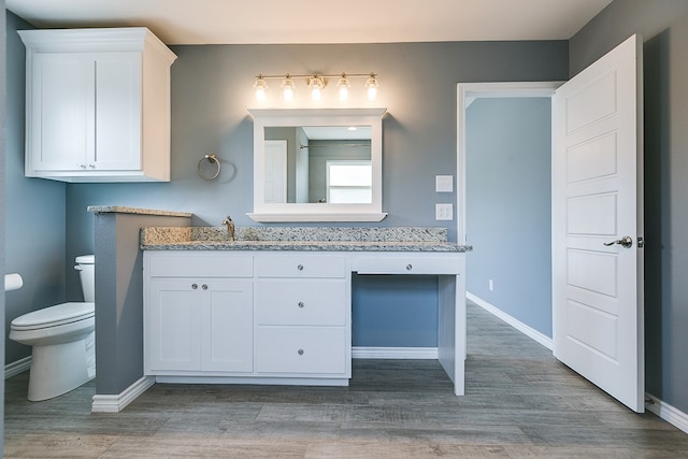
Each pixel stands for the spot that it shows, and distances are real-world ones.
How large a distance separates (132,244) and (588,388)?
8.96ft

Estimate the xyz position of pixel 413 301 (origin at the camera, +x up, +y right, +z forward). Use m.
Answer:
(-0.52, 0.50, 2.60)

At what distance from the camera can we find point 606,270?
1.98 m

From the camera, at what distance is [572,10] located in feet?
7.26

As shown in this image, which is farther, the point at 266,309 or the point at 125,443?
the point at 266,309

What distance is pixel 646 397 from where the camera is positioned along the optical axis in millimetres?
1870

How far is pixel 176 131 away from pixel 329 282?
163 centimetres

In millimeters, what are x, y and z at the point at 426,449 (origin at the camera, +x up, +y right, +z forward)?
(-937, 350, 1527)

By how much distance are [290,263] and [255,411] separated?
78 cm

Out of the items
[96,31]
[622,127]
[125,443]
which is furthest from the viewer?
[96,31]

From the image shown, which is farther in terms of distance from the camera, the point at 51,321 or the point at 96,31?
the point at 96,31

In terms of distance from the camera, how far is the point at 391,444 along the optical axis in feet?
5.13

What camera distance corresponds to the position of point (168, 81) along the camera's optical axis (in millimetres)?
2590

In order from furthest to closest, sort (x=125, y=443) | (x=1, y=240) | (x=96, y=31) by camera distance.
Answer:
(x=96, y=31)
(x=125, y=443)
(x=1, y=240)

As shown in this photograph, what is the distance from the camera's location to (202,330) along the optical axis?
6.70ft

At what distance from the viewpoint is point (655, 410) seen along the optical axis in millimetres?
1815

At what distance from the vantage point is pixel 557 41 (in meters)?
2.55

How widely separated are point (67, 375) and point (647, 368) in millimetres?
3169

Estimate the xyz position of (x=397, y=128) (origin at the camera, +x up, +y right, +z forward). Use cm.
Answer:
(73, 38, 258)

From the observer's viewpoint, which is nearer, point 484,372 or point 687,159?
point 687,159

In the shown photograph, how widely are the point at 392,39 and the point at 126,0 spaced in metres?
1.69

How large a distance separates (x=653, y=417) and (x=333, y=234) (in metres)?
2.01

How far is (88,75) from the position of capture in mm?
2305
